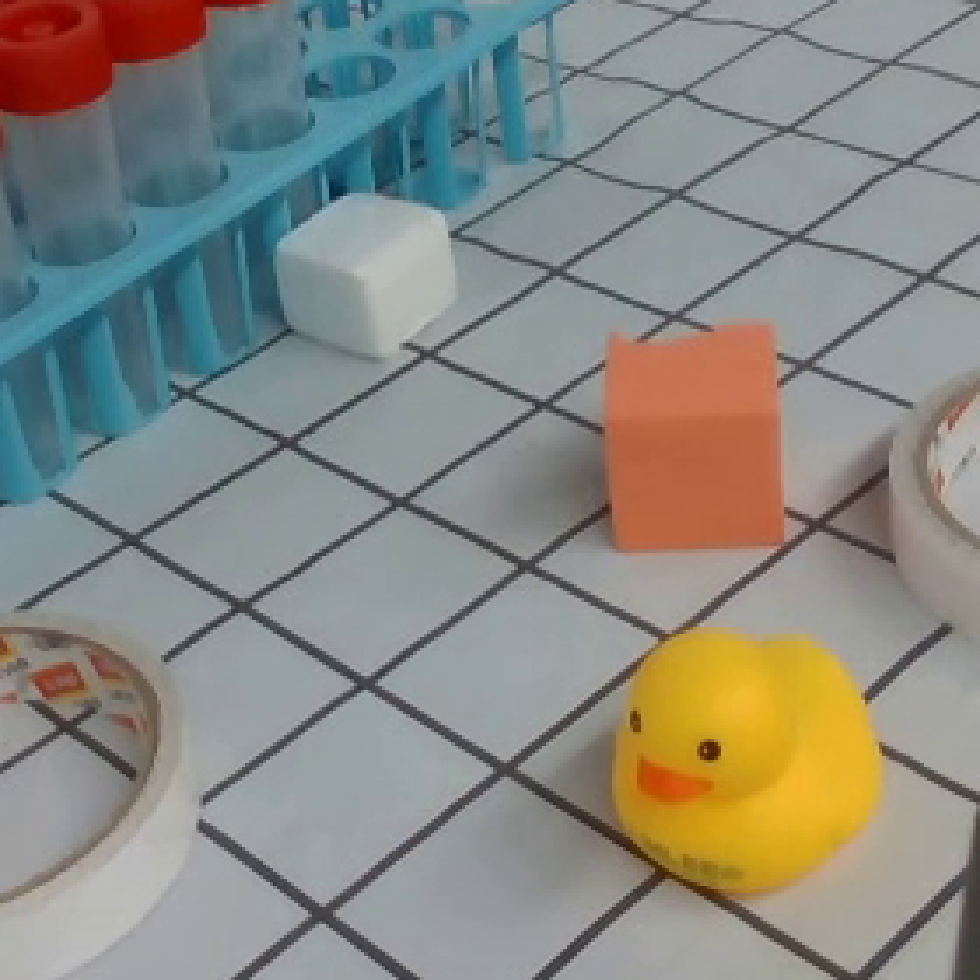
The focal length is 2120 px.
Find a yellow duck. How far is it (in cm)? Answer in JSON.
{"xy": [747, 768], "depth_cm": 37.7}
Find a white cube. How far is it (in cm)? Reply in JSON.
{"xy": [365, 271], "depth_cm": 54.5}
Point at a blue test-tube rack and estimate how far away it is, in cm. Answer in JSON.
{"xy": [414, 68], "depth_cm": 58.9}
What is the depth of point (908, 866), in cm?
39.2
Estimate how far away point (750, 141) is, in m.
0.649
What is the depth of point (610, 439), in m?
0.463
